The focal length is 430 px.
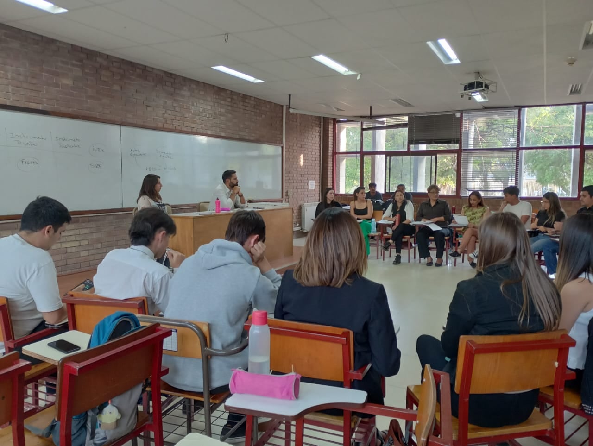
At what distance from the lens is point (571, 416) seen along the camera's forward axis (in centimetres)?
229

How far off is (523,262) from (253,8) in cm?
357

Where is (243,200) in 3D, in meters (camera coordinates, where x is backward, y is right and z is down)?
(-6.69, -0.82, -0.35)

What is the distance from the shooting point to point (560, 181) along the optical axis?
28.8 feet

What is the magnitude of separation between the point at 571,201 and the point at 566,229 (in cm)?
787

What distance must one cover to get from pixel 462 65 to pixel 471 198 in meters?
2.20

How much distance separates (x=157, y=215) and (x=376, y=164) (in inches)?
344

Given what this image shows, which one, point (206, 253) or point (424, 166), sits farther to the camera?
point (424, 166)

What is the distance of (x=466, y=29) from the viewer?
4664 millimetres

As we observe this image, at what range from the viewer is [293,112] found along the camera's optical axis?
8586 mm

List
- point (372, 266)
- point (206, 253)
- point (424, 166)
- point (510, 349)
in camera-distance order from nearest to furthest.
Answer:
point (510, 349)
point (206, 253)
point (372, 266)
point (424, 166)

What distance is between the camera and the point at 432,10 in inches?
164

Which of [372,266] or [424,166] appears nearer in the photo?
[372,266]

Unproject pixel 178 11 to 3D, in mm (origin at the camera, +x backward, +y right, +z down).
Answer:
(-4281, -1172, -2100)

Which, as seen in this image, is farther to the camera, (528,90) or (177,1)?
(528,90)

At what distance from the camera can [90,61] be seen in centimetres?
553

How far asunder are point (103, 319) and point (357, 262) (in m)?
0.96

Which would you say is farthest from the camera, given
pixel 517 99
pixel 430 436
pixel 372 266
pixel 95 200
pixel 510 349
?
pixel 517 99

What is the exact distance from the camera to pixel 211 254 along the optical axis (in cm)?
193

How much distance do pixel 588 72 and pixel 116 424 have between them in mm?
7443

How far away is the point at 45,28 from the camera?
15.6 ft

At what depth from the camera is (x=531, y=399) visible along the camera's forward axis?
1.66m

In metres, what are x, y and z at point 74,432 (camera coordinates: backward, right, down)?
(-1.44, -0.74, 0.70)
